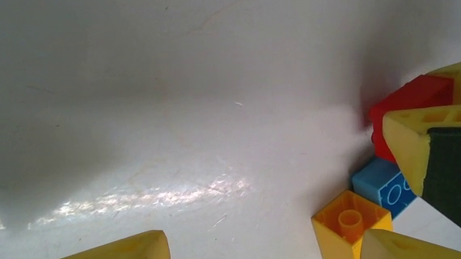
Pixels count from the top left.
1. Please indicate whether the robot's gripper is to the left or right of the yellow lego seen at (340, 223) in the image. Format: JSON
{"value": "left"}
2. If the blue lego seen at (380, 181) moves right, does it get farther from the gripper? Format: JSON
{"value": true}
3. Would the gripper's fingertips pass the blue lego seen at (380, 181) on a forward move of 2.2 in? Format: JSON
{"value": false}
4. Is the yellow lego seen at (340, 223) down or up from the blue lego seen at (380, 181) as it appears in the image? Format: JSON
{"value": "down"}
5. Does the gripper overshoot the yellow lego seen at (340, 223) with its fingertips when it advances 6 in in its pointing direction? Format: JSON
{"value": true}
